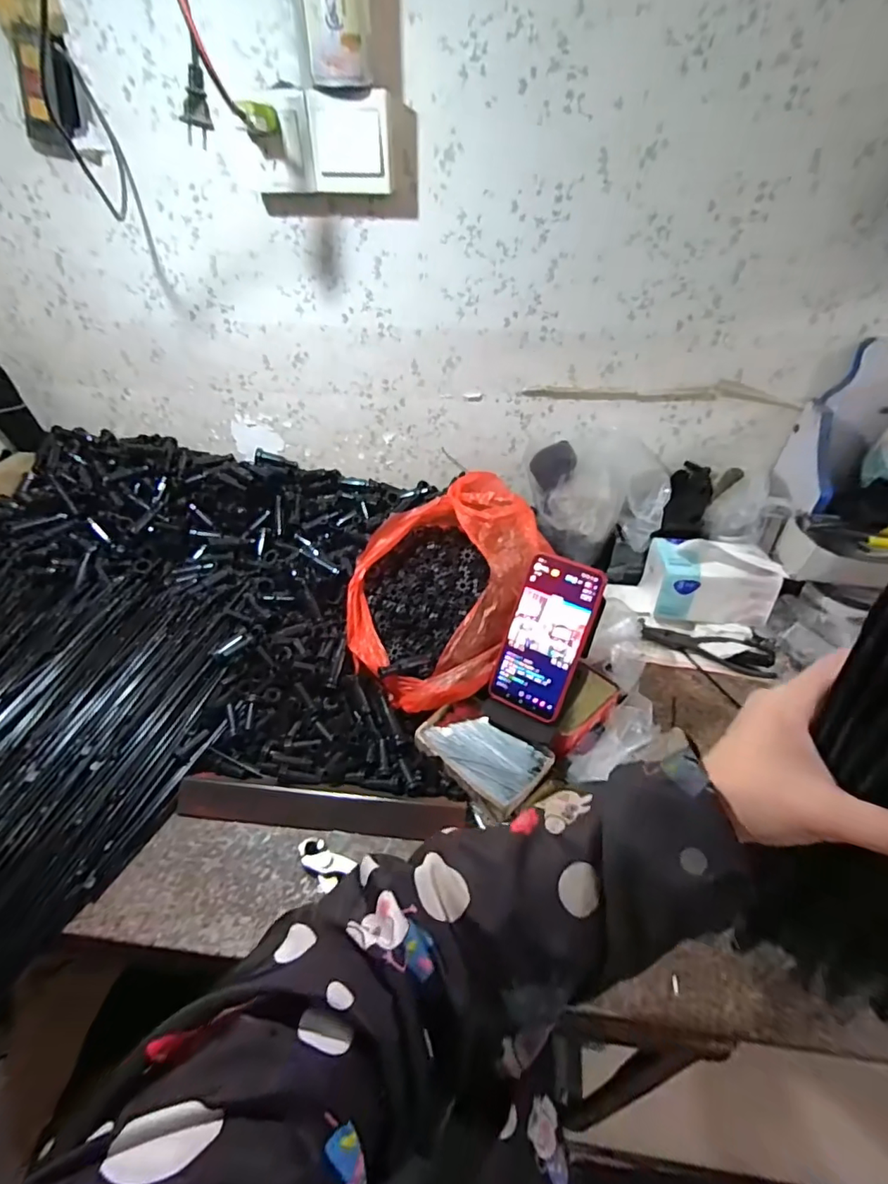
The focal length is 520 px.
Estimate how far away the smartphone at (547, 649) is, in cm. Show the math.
Edges: (575, 563), (522, 714)
Actual size parallel to the image plane: about 16.3 cm
Apparent size = sqrt((575 - 522)^2 + (714 - 563)^2) = 160 px
Distance from the camera = focal length * actual size / apparent size = 520 * 16.3 / 160 = 53.0 cm
